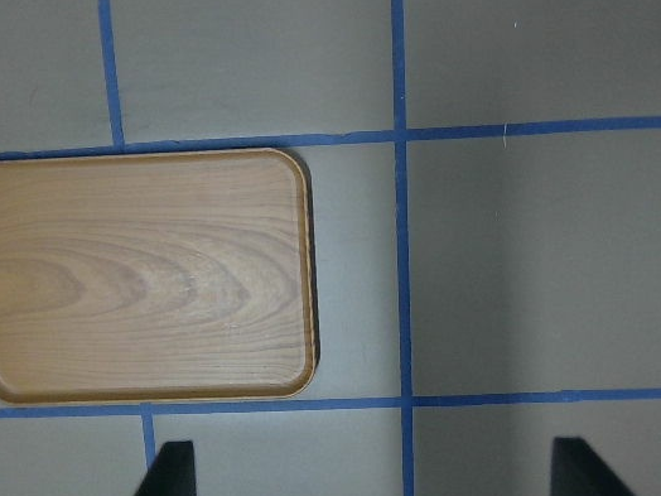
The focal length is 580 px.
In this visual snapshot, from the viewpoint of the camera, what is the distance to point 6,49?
0.491 metres

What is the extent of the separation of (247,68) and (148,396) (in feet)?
1.017

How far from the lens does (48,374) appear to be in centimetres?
54.0

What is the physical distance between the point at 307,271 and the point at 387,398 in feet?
0.454

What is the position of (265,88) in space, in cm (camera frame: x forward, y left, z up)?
(49.1, 5.5, 13.4)

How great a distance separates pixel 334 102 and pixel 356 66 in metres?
0.035

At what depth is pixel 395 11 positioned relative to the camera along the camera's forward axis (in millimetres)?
477

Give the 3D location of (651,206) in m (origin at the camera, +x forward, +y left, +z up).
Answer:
(0.498, -0.273, 0.035)

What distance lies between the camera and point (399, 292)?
1.699ft

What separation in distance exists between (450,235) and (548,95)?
141 millimetres

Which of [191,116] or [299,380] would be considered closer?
[191,116]

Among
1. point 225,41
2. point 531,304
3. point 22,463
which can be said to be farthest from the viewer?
point 22,463

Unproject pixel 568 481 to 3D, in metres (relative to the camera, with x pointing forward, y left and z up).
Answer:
(0.138, -0.056, -0.055)

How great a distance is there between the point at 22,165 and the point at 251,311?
0.238 meters

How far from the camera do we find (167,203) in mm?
510

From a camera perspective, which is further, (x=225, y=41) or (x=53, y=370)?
(x=53, y=370)

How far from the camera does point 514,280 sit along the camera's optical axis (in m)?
0.513

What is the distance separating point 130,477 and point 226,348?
0.532 feet

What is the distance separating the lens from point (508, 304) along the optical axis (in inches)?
20.35

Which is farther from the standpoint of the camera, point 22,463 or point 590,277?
point 22,463

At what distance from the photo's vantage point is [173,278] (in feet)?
1.708

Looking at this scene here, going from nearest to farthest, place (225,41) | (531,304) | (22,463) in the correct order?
(225,41), (531,304), (22,463)

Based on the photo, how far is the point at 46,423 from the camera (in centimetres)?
55.0
